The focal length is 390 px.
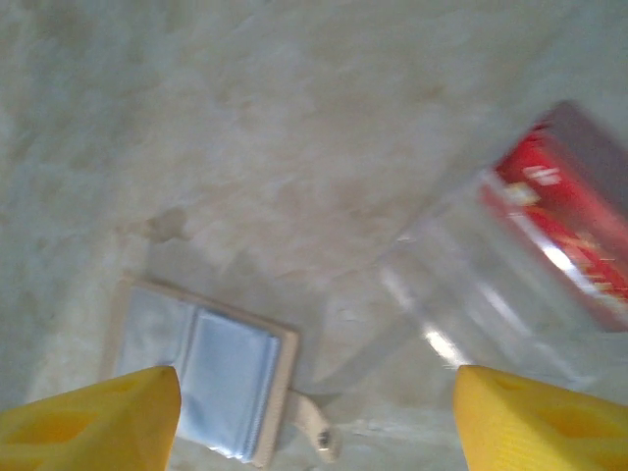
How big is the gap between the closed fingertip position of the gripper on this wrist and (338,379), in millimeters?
177

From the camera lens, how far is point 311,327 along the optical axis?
267mm

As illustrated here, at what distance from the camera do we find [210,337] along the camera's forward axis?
11.22 inches

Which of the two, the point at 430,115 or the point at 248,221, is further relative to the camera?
the point at 248,221

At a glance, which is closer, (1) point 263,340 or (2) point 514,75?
(2) point 514,75

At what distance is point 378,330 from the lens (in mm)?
251

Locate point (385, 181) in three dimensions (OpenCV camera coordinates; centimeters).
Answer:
(4.6, -3.8, 25.0)

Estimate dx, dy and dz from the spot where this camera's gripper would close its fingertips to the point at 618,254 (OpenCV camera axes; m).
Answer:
(0.115, -0.030, 0.052)

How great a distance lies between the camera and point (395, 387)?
0.247 meters

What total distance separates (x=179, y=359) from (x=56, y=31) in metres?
0.321

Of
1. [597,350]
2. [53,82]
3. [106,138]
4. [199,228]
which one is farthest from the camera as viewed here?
[53,82]

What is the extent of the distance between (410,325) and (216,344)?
0.140 meters

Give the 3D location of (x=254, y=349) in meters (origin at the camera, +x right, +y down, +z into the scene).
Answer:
(-0.042, 0.078, 0.272)

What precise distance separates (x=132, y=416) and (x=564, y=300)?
227 millimetres

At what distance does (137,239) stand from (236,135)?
0.122 metres

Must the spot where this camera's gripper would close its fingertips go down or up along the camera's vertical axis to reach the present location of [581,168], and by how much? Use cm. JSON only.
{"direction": "up", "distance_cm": 6.2}

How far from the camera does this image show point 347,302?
258mm

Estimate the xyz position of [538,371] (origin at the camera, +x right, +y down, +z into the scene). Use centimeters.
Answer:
(12.9, 7.6, 22.0)

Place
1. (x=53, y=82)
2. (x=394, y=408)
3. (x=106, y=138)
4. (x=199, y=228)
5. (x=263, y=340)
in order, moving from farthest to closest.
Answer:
(x=53, y=82)
(x=106, y=138)
(x=199, y=228)
(x=263, y=340)
(x=394, y=408)

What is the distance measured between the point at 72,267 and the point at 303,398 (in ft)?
0.787

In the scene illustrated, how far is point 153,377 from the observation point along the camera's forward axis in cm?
8.2

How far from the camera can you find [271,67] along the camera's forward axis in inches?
10.97

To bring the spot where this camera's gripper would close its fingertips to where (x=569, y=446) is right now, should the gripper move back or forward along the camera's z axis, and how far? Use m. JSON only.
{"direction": "back", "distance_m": 0.035}

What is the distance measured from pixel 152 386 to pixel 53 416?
17 mm

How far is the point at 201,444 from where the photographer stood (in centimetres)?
29.0

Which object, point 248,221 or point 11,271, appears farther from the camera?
point 11,271

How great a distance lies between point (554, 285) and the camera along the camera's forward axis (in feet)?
0.713
